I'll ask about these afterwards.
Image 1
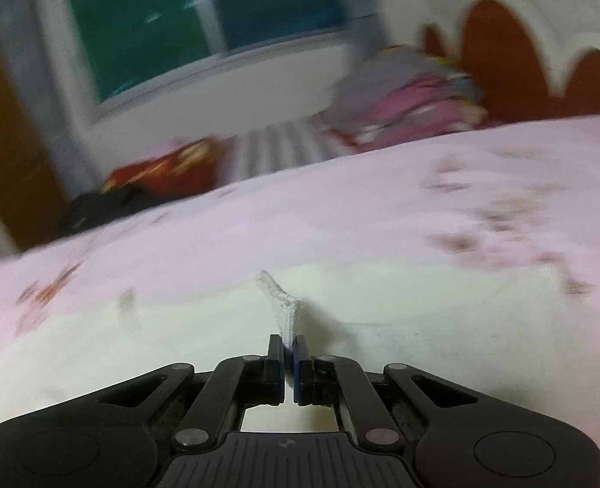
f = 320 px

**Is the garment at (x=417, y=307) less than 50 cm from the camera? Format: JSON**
{"value": true}

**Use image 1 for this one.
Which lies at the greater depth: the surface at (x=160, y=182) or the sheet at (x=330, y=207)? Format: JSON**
{"value": "surface at (x=160, y=182)"}

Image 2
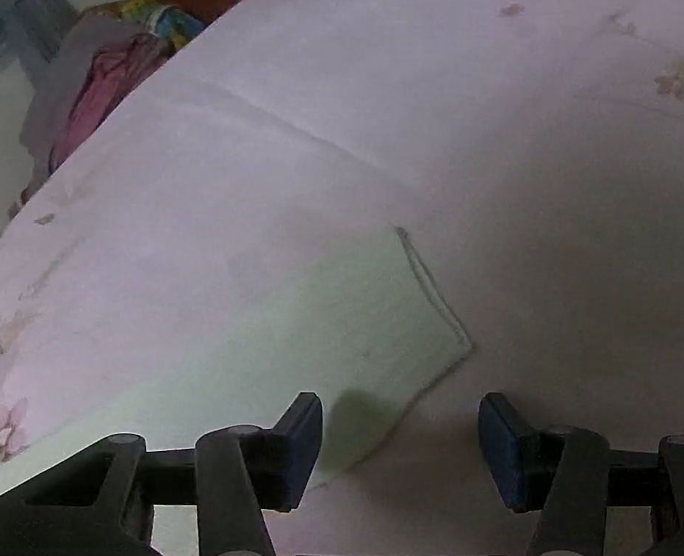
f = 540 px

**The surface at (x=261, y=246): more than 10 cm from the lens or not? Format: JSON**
{"value": true}

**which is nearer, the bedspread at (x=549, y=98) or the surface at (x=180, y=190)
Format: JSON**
{"value": "bedspread at (x=549, y=98)"}

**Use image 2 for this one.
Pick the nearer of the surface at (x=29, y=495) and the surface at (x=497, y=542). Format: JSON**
{"value": "surface at (x=29, y=495)"}

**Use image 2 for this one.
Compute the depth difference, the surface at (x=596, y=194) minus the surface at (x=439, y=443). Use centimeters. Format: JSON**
{"value_cm": 2.4}

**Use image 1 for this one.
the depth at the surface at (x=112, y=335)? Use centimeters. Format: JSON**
{"value_cm": 26.3}

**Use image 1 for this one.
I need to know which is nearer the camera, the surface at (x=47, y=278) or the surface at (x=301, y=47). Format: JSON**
{"value": "surface at (x=47, y=278)"}

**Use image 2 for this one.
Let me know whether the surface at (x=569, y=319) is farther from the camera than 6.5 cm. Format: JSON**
{"value": true}

